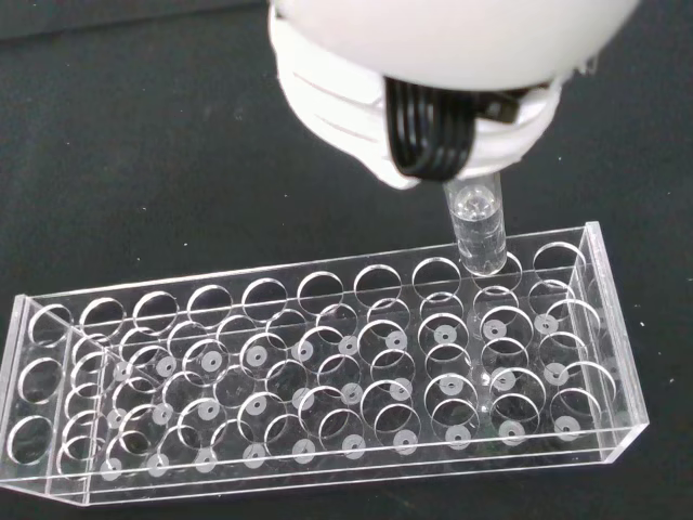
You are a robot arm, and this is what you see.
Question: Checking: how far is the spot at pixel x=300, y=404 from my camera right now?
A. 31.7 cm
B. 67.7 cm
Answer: A

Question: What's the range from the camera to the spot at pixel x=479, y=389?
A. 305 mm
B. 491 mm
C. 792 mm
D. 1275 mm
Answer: A

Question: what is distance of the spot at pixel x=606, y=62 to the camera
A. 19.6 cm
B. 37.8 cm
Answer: B

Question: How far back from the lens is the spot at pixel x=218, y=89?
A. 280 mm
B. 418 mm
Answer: B

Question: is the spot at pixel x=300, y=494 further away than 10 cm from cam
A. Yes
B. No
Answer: A

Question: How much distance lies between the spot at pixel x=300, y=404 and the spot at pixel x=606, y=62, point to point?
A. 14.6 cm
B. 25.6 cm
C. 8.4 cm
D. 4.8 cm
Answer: B

